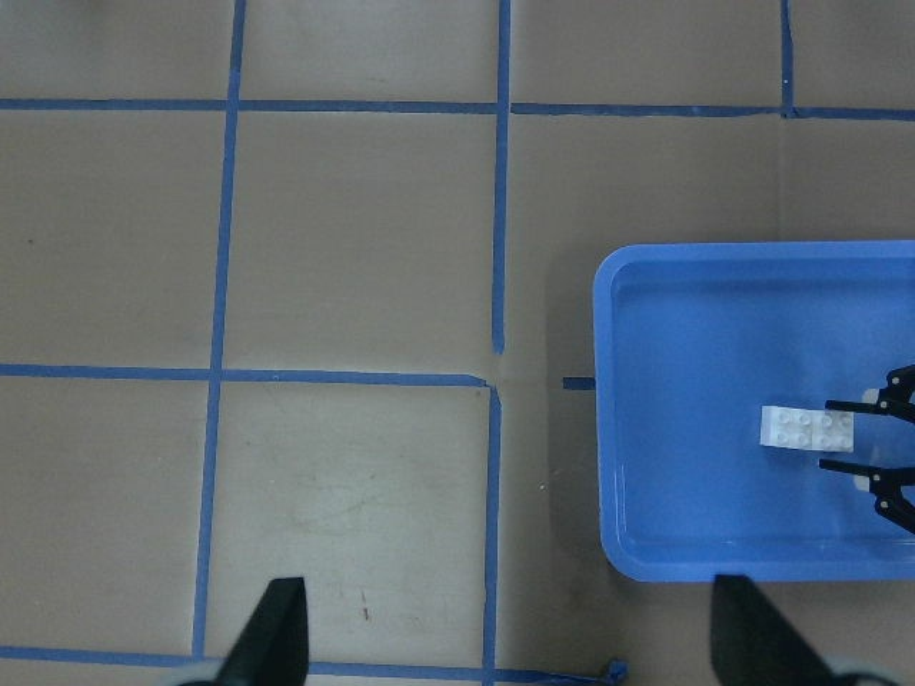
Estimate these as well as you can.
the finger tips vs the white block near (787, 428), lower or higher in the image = lower
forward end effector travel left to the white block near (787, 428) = 363 mm
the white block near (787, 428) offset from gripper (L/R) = right by 247 mm
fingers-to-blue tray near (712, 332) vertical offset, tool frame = up by 27 mm
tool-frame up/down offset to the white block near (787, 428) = down by 47 mm
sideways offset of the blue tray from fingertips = right by 197 mm
